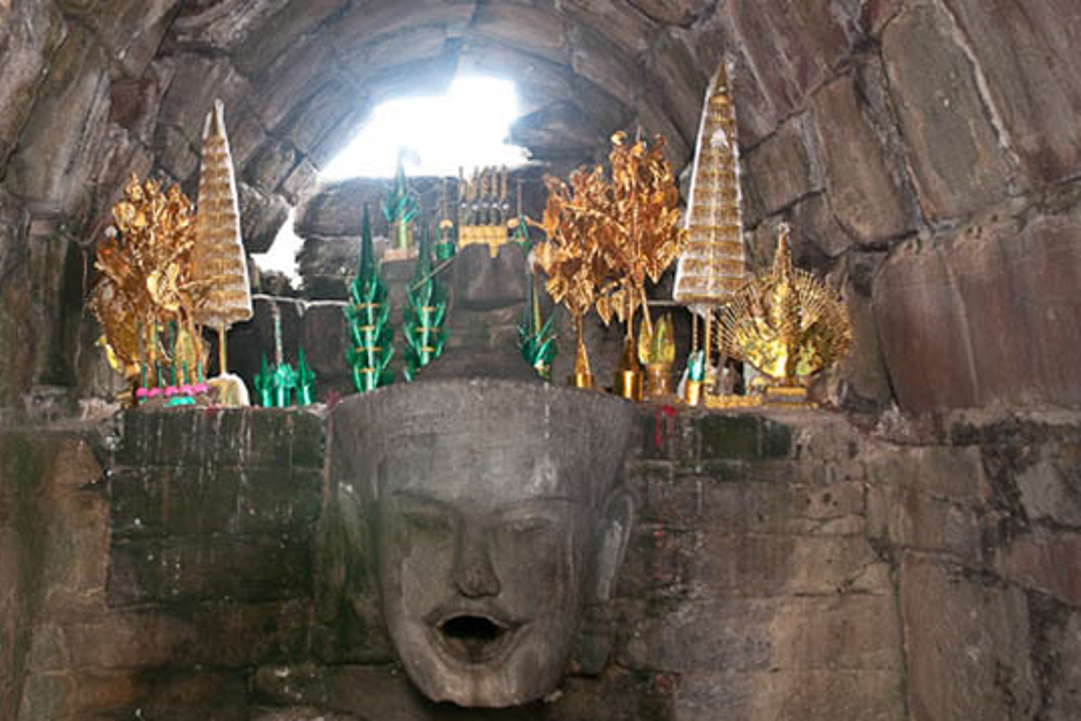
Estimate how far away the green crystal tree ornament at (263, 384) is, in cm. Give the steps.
Opposite edges: (262, 354), (267, 407)
Physical span ≈ 21.6 cm
Span in pixels = √((267 - 262)² + (407 - 354)²) = 53 px
Focal length ≈ 940 px
Distance = focal length × physical span / span in pixels = 940 × 21.6 / 53 = 383.1 cm
